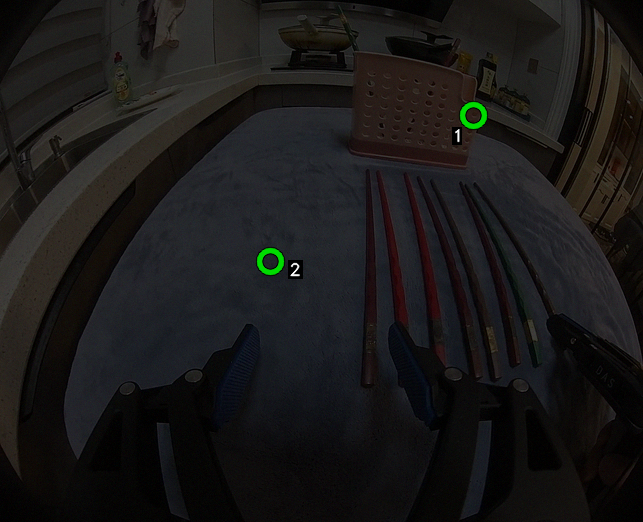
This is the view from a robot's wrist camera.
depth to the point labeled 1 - 0.252m.
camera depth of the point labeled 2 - 0.185m.
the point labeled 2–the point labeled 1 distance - 0.326m.
